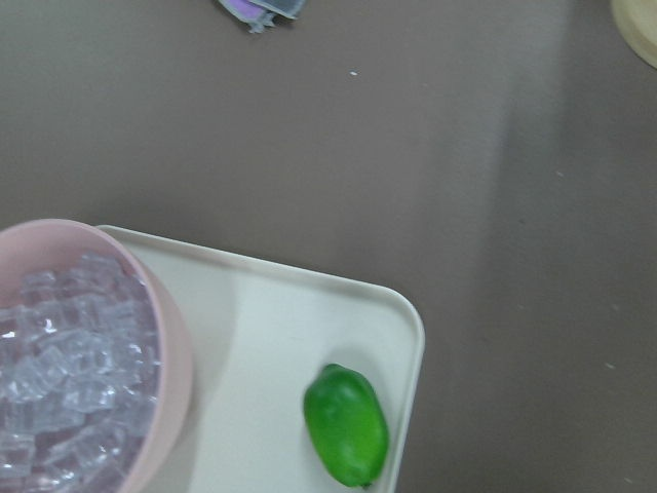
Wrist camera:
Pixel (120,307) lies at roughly 32.1 cm from the camera.
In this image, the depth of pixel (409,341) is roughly 32.2 cm.
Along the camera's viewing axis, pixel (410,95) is 37.9 cm out.
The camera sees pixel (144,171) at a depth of 42.5 cm.
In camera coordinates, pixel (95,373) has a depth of 31.3 cm.
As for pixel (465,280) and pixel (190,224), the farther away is pixel (190,224).
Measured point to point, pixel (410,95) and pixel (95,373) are 30.6 cm apart.
